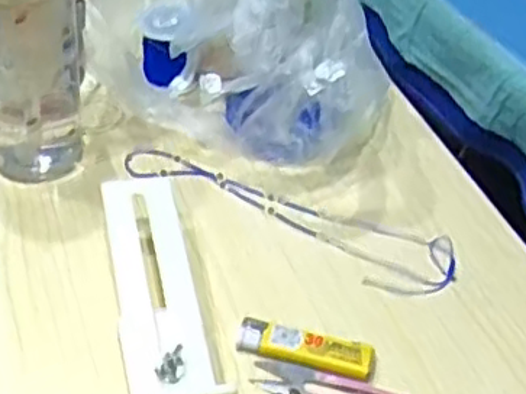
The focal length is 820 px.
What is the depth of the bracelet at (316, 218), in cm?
58.0
